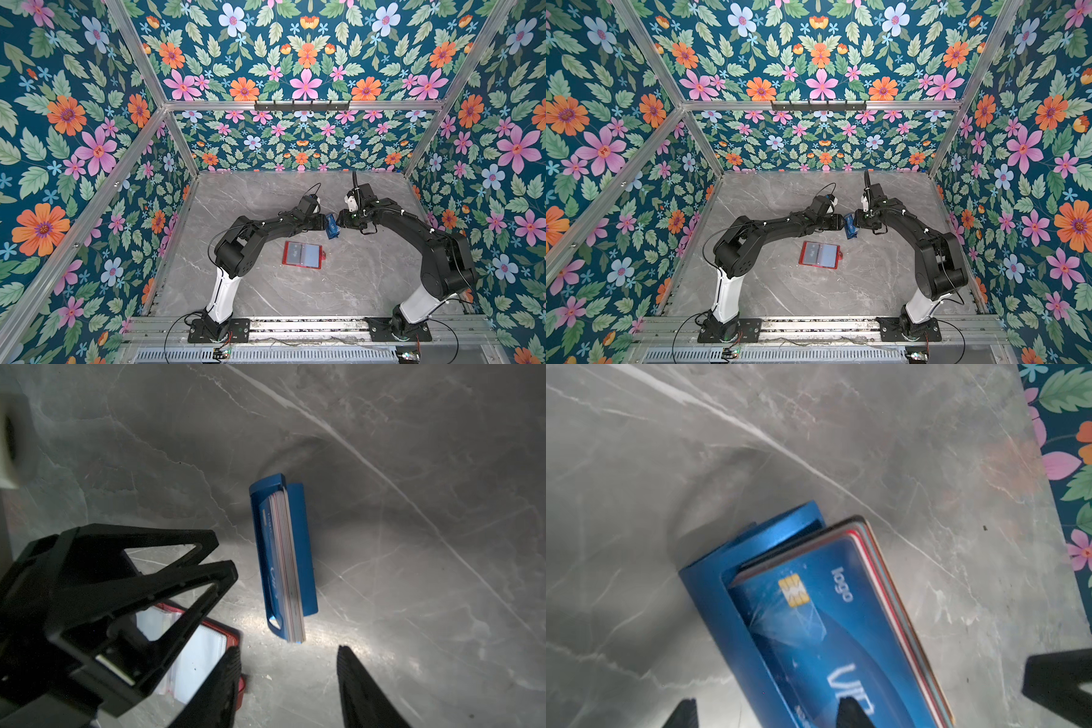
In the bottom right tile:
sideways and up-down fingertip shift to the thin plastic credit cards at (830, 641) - 2.3 centimeters right, then 0.2 centimeters up
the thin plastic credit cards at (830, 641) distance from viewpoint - 11.8 centimeters
